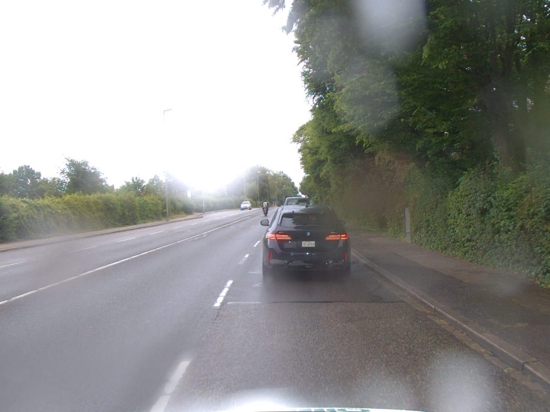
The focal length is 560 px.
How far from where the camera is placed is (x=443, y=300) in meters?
8.27

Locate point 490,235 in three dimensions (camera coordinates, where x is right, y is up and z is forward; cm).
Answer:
(445, -58, 1132)

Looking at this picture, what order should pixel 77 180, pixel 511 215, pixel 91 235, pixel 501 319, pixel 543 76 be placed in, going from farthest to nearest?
1. pixel 77 180
2. pixel 91 235
3. pixel 543 76
4. pixel 511 215
5. pixel 501 319

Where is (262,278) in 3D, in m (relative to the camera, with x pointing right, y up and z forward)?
(-0.24, -1.35, 10.77)

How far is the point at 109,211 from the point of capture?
39942mm

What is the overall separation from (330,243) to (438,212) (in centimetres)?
550

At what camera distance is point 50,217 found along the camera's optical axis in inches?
1206

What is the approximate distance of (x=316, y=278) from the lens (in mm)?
10762

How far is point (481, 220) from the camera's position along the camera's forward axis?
38.4ft

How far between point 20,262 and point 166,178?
36452mm

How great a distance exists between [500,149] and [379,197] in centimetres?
1357

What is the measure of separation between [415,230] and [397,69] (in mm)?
7241

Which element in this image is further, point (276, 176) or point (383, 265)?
point (383, 265)

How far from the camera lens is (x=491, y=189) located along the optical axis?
11253 millimetres

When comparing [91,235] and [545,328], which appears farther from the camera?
[91,235]

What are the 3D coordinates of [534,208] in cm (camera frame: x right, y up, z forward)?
(449, -4, 943)

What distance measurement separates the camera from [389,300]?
29.3ft

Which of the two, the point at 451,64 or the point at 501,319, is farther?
the point at 451,64

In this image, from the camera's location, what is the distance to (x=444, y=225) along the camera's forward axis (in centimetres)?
1477

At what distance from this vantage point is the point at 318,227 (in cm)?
1080

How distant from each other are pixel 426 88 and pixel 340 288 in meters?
5.24

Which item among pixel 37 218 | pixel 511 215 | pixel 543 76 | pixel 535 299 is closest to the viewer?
pixel 535 299

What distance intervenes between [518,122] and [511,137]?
1.03 m
